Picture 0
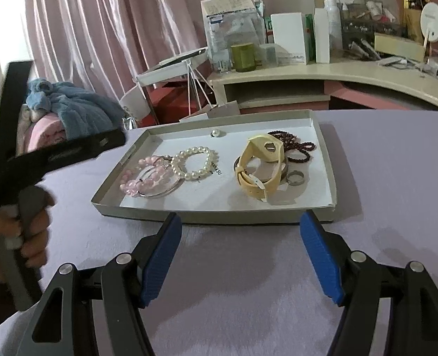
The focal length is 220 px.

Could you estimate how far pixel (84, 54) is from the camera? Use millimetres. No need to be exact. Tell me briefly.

Looks like 995mm.

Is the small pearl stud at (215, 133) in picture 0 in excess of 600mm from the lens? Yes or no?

No

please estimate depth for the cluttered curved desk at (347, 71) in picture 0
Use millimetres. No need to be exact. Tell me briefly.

Looks like 513mm.

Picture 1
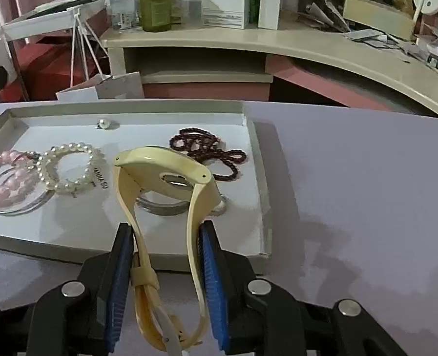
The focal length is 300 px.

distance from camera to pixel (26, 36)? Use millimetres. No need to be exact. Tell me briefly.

527mm from the camera.

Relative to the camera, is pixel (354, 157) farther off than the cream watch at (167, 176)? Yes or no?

Yes

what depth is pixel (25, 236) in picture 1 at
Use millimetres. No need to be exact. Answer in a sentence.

It's 207mm away.

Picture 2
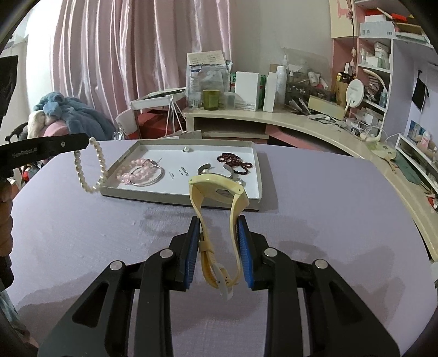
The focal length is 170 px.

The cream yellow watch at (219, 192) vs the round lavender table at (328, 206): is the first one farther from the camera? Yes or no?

No

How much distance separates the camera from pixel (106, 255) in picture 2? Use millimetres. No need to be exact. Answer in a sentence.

Its depth is about 181mm.

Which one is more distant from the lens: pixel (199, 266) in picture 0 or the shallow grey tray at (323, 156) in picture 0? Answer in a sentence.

I think the shallow grey tray at (323, 156) in picture 0.

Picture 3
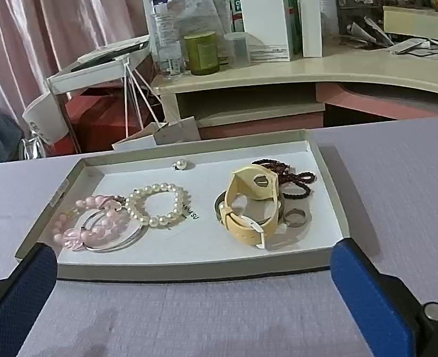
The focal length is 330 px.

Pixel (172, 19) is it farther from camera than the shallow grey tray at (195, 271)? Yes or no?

Yes

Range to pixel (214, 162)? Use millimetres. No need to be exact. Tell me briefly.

Close to 408mm.

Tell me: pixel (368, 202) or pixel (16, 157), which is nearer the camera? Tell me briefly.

Going with pixel (368, 202).

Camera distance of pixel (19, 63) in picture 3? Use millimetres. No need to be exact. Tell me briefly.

Around 1002mm.

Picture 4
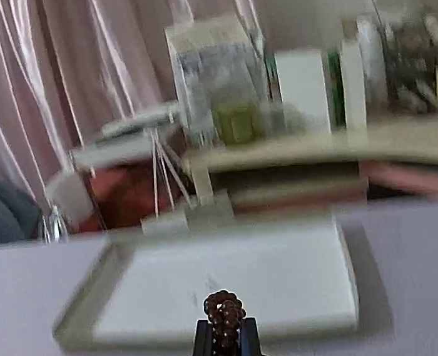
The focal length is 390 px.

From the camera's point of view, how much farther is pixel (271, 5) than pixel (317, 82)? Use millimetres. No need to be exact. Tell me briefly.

Close to 247mm.

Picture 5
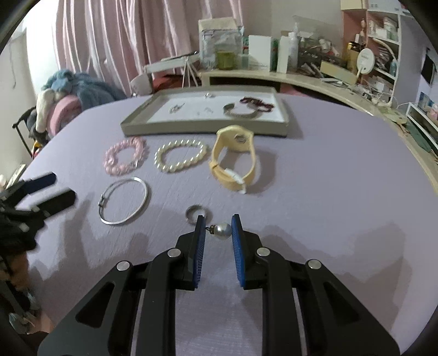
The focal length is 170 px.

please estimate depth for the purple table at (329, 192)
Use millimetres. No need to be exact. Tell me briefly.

Looks like 172mm.

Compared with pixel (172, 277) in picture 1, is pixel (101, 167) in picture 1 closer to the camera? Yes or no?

No

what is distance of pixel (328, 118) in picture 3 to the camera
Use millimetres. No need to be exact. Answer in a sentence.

It's roughly 786mm from the lens.

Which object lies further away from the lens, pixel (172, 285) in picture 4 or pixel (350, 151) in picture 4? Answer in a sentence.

It would be pixel (350, 151) in picture 4.

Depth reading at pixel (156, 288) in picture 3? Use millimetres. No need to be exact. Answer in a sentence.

It's about 260mm away.

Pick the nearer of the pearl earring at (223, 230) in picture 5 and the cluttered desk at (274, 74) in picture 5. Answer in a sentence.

The pearl earring is nearer the lens.

